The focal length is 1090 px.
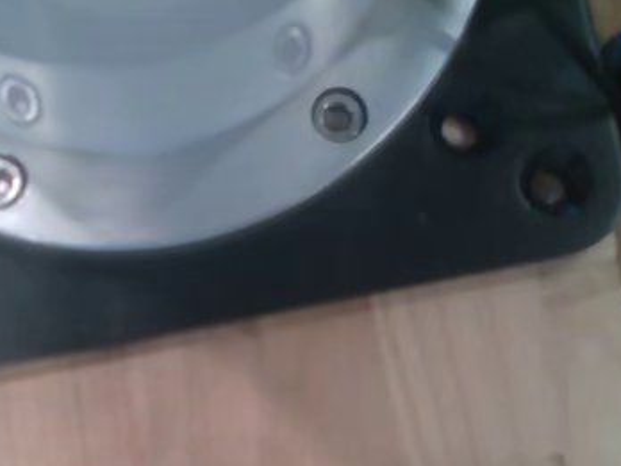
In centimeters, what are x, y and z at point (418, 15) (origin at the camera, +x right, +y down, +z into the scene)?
(1.3, -2.7, 13.9)

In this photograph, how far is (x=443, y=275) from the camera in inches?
7.07

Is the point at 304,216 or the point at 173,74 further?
the point at 304,216

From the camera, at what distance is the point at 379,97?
0.16 m

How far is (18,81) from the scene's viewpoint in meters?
0.12

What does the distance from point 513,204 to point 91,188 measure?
0.07m

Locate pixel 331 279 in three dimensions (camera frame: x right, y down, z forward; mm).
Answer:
(3, 8, 178)

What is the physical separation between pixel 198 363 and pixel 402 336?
34mm

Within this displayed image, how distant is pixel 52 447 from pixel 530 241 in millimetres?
85

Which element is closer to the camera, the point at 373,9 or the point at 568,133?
the point at 373,9

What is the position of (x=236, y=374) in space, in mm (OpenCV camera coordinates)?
(-12, 23, 178)

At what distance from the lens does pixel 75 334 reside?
173 mm

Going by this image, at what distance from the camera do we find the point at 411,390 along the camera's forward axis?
180mm

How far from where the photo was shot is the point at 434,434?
0.18 m

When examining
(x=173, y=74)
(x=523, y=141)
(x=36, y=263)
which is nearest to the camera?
(x=173, y=74)

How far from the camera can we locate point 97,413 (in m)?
0.17

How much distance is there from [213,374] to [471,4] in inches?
2.76

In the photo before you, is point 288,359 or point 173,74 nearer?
point 173,74

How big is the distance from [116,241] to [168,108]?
41mm

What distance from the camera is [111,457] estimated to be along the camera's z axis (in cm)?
17.3

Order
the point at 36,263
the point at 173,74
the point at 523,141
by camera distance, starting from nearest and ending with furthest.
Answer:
the point at 173,74 → the point at 36,263 → the point at 523,141

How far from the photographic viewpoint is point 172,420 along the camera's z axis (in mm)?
175

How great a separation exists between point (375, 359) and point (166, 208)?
0.04 m
